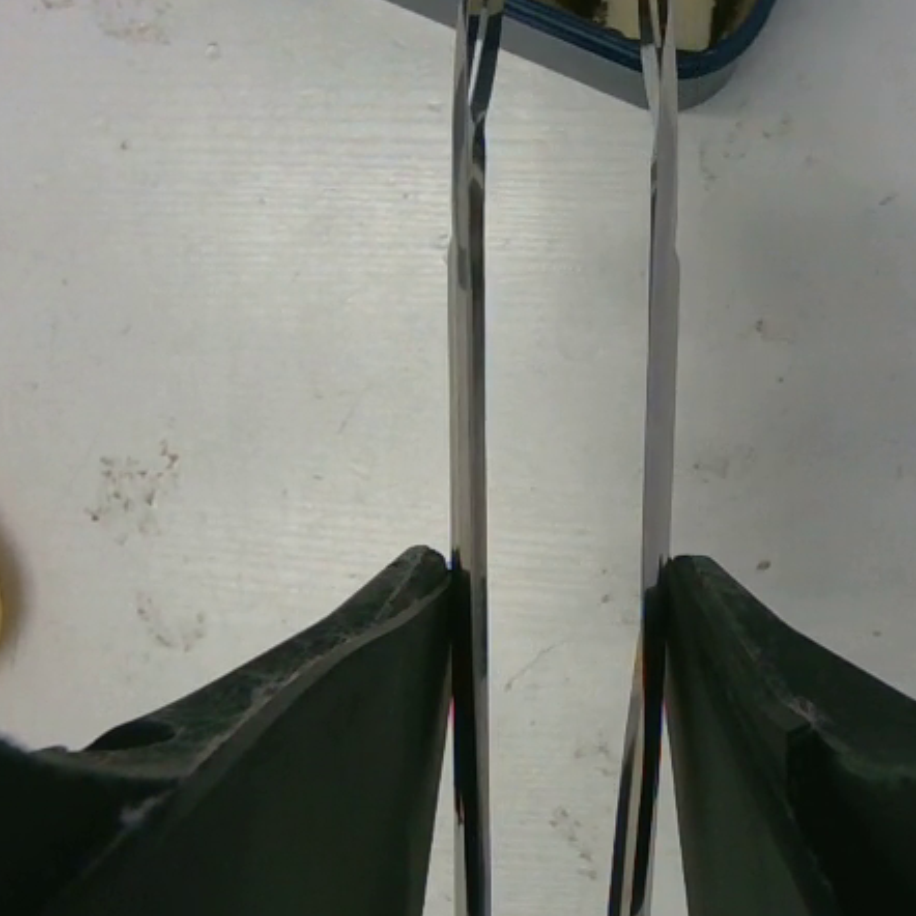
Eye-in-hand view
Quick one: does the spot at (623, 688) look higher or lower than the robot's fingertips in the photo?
lower
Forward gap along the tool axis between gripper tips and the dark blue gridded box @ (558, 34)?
121 mm
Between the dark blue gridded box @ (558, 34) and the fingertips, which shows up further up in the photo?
the dark blue gridded box @ (558, 34)
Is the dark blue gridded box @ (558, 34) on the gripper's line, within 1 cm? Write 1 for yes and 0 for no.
0
